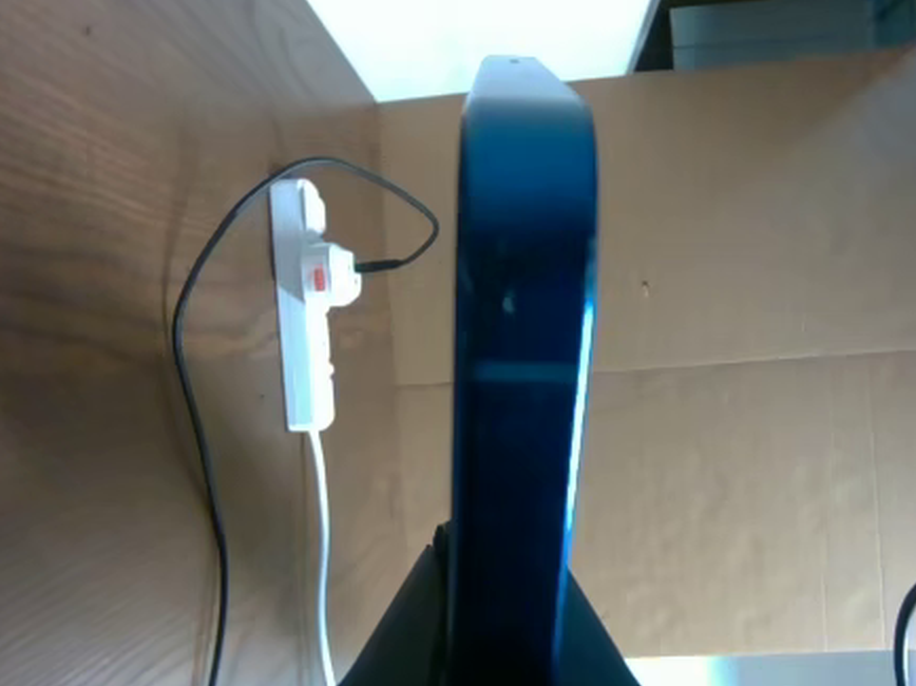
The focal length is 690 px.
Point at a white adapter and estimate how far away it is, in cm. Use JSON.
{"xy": [315, 264], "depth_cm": 54.4}
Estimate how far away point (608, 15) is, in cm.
80.5
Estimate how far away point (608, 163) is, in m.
0.94
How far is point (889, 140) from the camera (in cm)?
89.4
